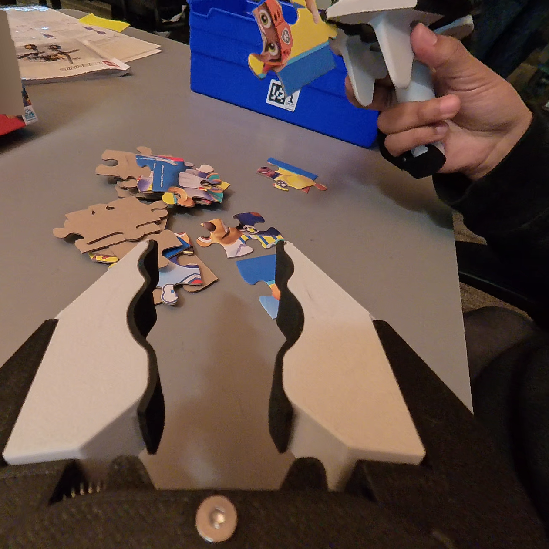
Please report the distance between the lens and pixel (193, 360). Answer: 19.7 cm.
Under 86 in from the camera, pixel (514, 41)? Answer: Yes.
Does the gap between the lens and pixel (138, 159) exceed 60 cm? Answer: No.
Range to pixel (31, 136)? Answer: 31.2 cm.
